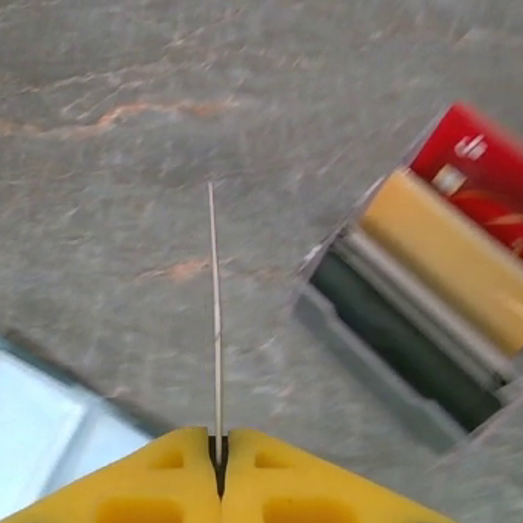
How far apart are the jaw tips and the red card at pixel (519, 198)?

Approximately 19.8 cm.

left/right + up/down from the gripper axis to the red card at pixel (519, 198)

12.0 cm right, 2.0 cm down.

